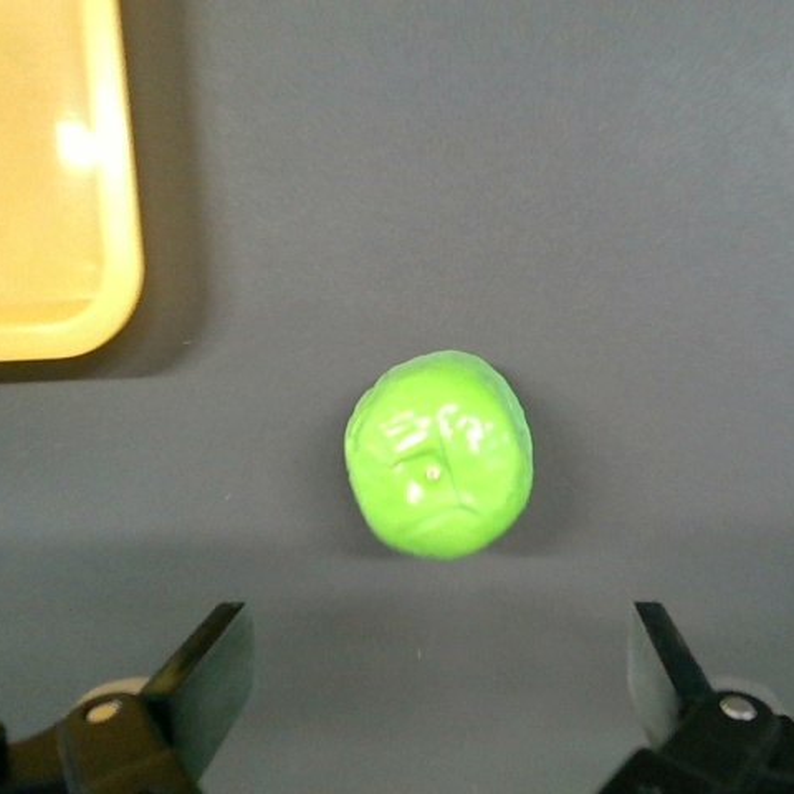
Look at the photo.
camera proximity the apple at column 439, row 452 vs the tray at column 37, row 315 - The apple
